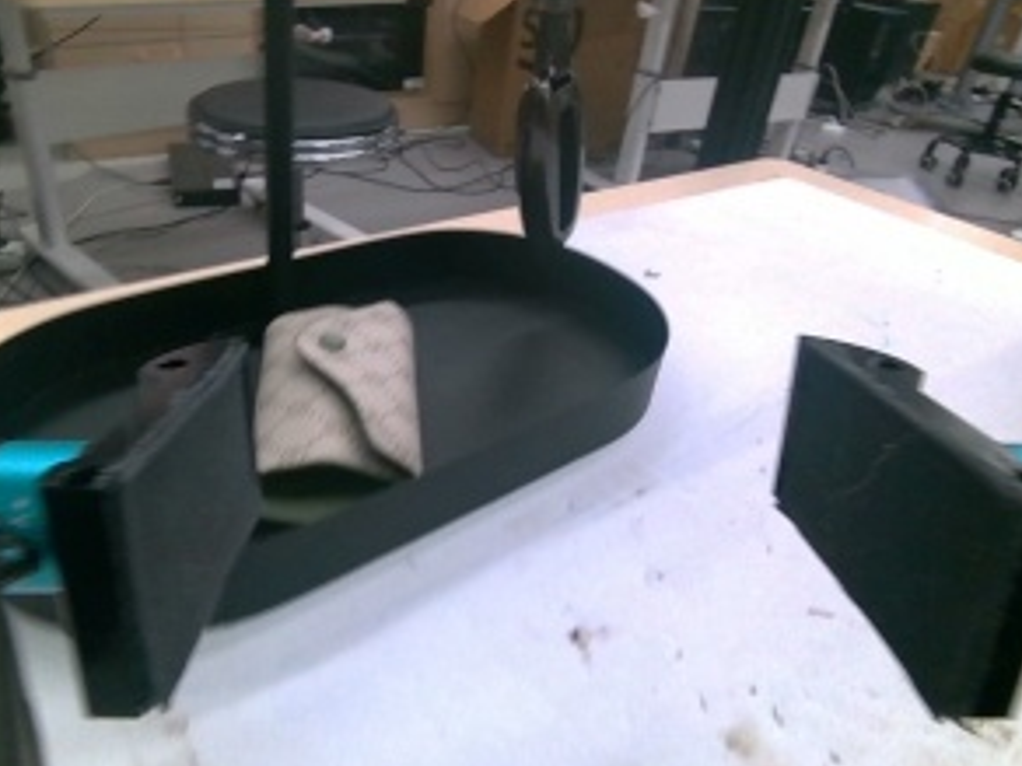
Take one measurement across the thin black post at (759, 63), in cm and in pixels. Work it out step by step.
Actual size ≈ 10.7 cm
Edges: (726, 55), (784, 69)
Size in the image = √((784 − 726)² + (69 − 55)²) = 60 px
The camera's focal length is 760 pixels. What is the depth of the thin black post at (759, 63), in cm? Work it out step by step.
Depth = focal length × actual size / size in the image = 760 × 10.7 / 60 = 135.5 cm
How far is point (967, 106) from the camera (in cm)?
374.8
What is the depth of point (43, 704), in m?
0.199
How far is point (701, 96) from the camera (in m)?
2.367
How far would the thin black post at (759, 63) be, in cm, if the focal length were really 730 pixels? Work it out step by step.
Depth = focal length × actual size / size in the image = 730 × 10.7 / 60 = 130.2 cm
